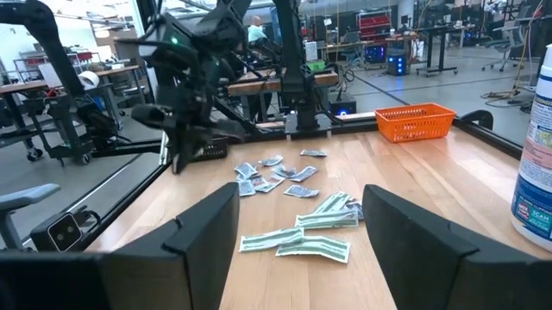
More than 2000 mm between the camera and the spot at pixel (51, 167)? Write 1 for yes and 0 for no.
1
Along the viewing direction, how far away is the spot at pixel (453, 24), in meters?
4.14 m
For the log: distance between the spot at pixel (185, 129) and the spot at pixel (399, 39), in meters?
4.55 m
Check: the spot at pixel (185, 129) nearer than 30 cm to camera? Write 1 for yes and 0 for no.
0
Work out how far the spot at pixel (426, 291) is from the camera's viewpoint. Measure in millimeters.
69 mm
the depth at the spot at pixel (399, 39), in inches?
163 in
